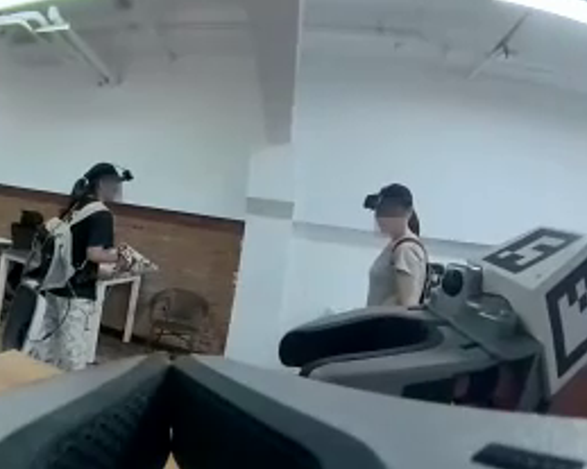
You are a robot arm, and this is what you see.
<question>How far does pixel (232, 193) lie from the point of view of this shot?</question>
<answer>The camera is 129 in from pixel (232, 193).</answer>
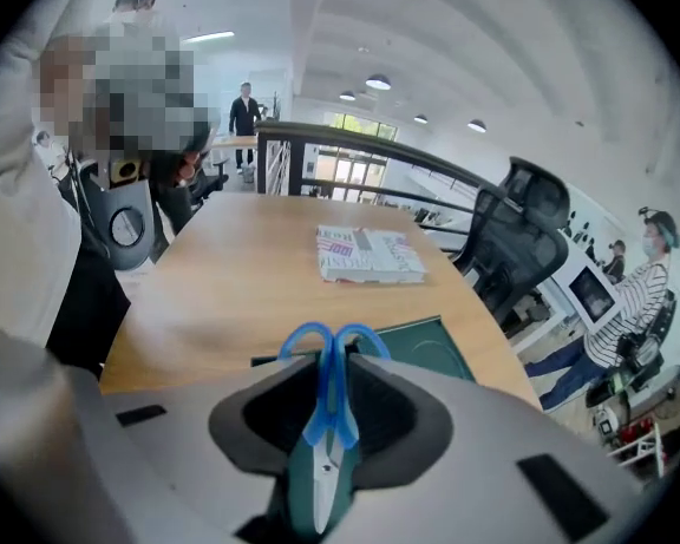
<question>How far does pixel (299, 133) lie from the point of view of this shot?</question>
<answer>The camera is 23 in from pixel (299, 133).</answer>
